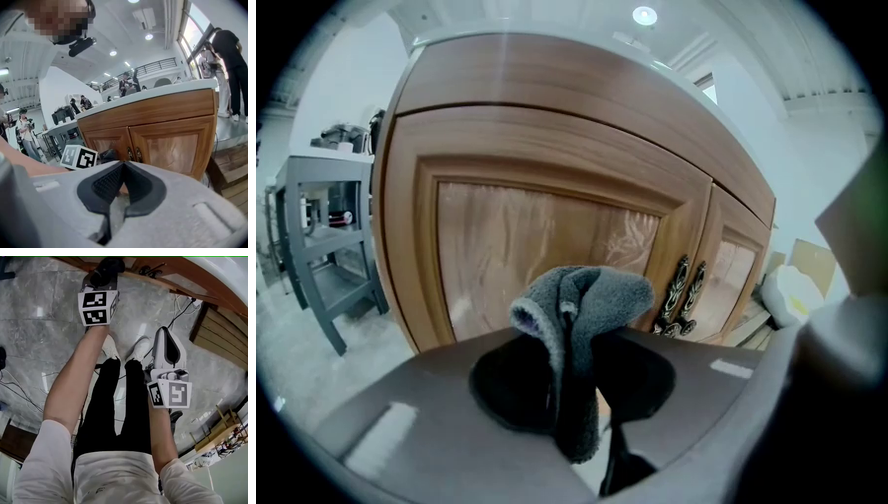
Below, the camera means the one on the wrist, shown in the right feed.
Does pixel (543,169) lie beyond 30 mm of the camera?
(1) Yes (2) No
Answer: 1
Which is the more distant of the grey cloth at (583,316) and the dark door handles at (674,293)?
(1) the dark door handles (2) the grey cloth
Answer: 1
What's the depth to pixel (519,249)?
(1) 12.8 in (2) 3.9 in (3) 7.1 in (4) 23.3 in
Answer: 2
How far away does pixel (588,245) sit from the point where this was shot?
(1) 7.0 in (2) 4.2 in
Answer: 2
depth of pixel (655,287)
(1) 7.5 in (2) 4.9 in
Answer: 2
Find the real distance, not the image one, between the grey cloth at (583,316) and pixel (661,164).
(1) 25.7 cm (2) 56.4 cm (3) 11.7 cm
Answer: 3
